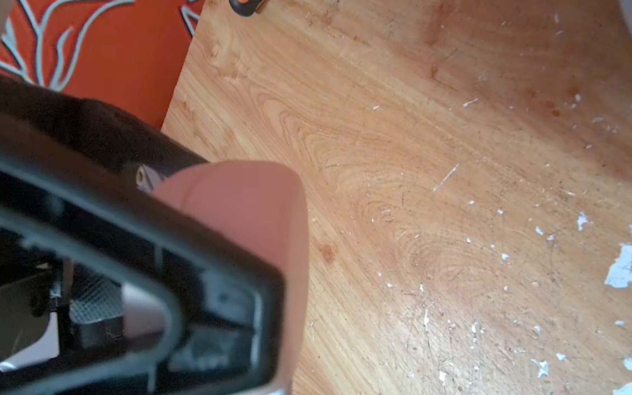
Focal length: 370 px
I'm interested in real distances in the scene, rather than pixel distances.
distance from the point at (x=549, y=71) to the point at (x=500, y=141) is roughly 3.8 centimeters
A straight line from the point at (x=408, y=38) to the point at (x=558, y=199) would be 13.9 centimeters long.
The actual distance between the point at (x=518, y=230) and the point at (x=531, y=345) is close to 5.7 centimeters.
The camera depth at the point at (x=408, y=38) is 27.3 centimeters.
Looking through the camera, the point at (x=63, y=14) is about 43.8 centimeters away.
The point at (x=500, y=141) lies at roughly 22.4 centimeters from the camera.
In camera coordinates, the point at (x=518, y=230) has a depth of 21.2 centimeters.
